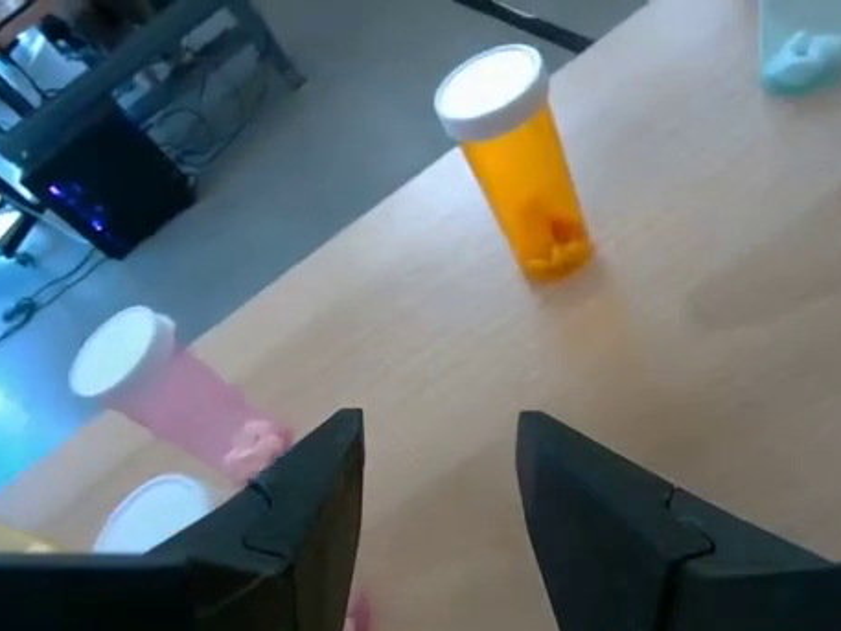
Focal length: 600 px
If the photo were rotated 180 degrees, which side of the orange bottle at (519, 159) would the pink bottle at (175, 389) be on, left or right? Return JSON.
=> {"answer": "right"}
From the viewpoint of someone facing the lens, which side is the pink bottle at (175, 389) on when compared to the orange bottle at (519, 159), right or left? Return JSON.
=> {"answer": "right"}
